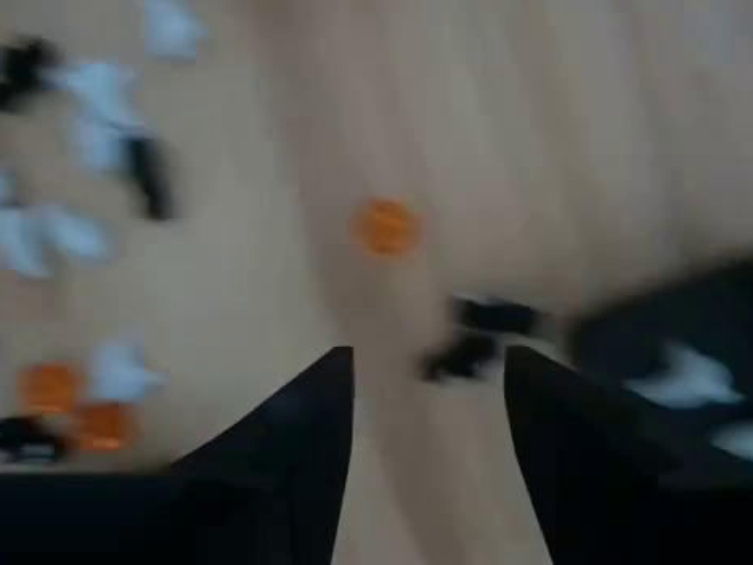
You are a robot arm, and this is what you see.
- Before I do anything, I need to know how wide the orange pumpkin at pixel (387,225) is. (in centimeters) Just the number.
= 2.5
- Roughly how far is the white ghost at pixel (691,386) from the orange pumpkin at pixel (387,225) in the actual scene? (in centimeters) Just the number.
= 14.1
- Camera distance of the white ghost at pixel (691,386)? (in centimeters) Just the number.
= 21.3
